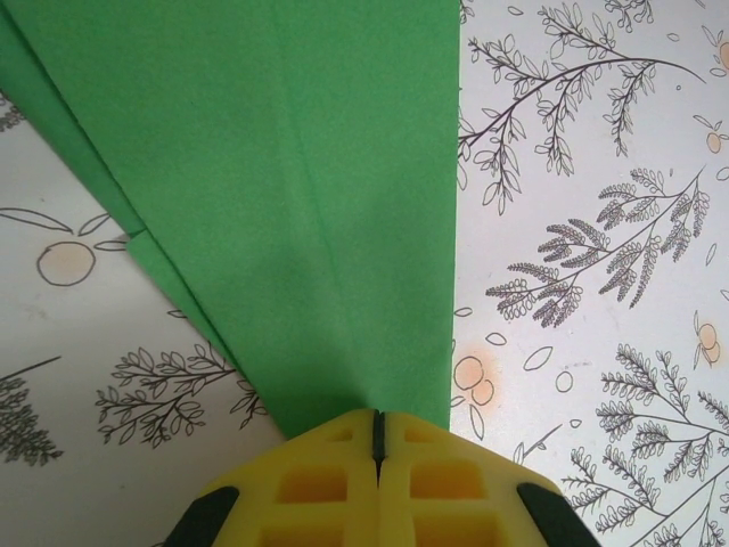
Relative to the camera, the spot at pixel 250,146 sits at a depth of 8.8 cm.
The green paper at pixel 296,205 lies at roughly 9.2 cm from the camera.
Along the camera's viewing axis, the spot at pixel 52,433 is 7.3 cm out.
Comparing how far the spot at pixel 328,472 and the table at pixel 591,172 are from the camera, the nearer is the spot at pixel 328,472.
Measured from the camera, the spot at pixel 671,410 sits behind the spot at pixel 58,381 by 6.4 cm.
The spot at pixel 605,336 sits 13.0 cm from the camera.
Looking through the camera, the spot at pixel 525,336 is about 11.8 cm away.
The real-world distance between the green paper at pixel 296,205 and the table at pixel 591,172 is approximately 9.6 cm.
